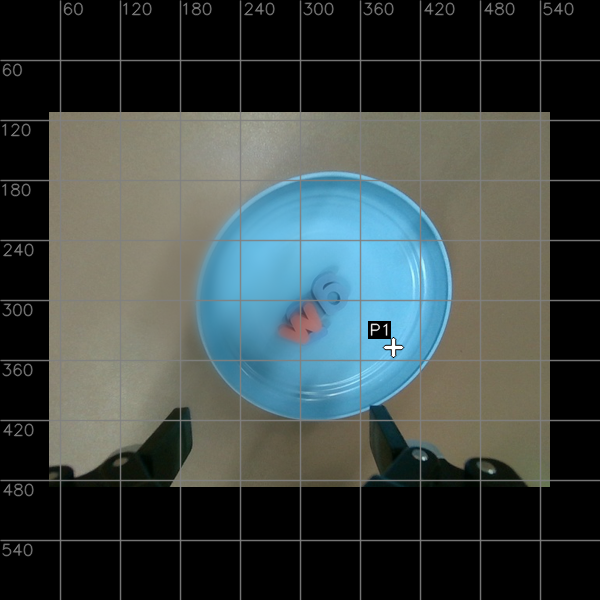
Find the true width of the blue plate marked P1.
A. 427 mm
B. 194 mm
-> B
